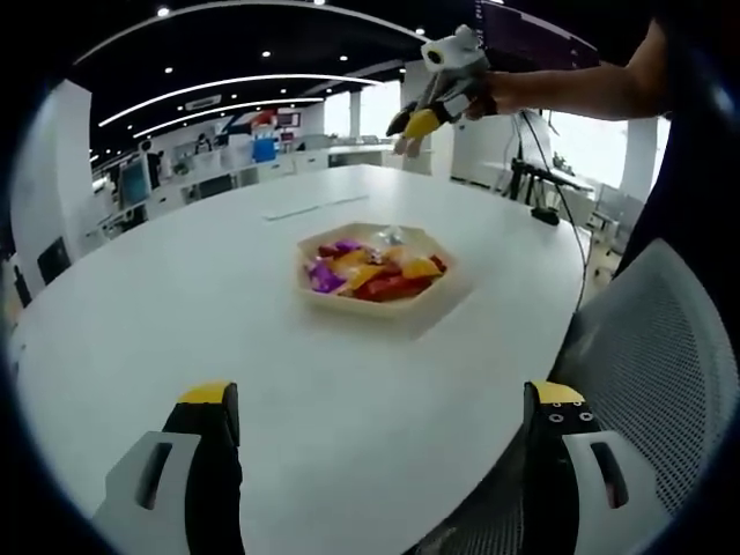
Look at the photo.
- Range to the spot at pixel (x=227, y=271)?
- 33.0 centimeters
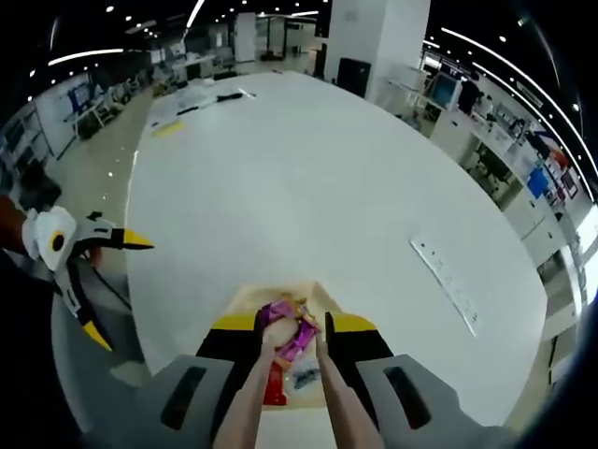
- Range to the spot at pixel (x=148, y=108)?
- 309.1 centimeters
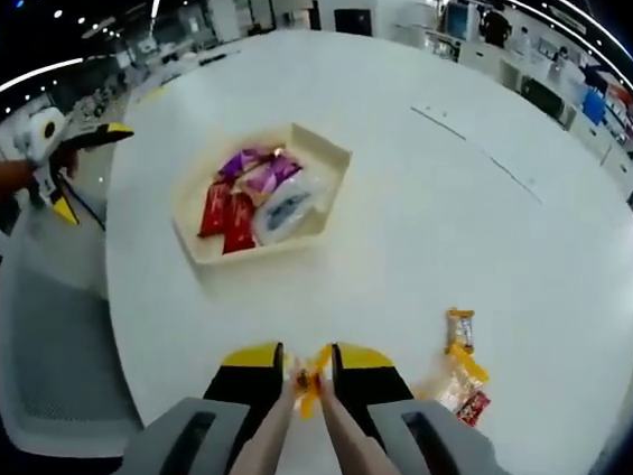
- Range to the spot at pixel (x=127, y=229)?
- 27.1 centimeters
